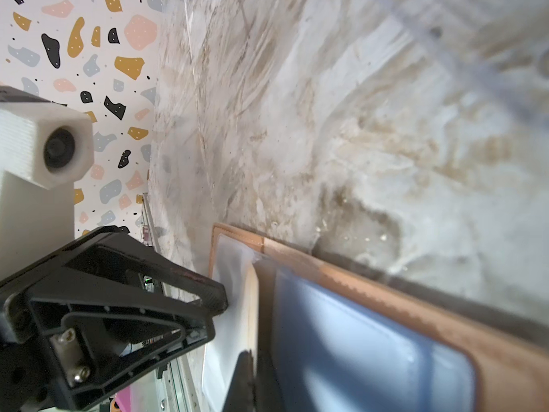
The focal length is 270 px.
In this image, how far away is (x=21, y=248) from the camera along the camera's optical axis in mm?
126

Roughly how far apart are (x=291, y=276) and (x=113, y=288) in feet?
0.277

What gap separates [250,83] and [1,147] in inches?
4.64

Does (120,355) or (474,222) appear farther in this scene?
(120,355)

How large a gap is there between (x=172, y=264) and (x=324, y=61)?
0.120 m

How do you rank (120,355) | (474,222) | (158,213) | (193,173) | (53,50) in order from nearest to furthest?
(474,222), (120,355), (193,173), (158,213), (53,50)

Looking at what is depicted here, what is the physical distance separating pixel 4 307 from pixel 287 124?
136mm

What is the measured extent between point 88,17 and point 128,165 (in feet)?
0.865

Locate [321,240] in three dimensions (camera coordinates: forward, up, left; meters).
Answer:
(0.098, -0.012, -0.016)

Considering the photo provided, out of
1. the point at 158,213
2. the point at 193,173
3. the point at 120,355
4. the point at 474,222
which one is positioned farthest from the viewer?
the point at 158,213

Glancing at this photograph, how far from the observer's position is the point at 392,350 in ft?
0.220

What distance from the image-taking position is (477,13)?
61mm

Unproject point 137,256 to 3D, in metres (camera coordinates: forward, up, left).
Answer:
(0.146, -0.027, 0.078)

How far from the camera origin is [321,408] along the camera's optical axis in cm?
8.5

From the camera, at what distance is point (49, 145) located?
11.7 centimetres

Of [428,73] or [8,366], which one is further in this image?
[8,366]

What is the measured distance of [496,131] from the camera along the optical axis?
0.186ft

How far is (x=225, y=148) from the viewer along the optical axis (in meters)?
0.179

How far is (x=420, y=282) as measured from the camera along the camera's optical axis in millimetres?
68

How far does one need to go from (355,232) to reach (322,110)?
43mm

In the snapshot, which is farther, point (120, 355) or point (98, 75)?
point (98, 75)

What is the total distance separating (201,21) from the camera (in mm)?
245

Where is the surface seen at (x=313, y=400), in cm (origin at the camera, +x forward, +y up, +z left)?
(8.8, -6.0, -1.3)
